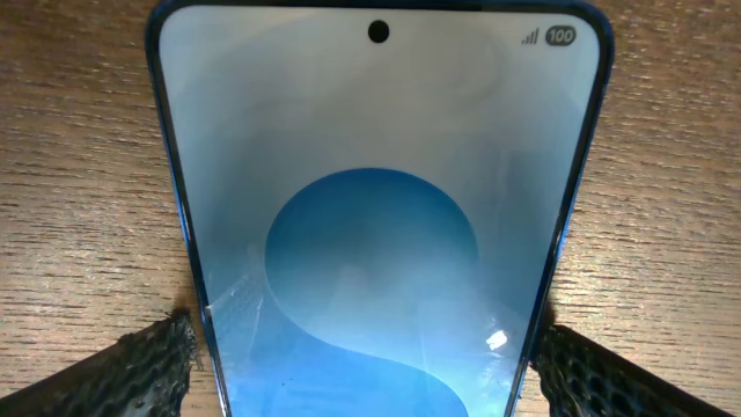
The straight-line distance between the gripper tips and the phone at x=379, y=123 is 6 centimeters.
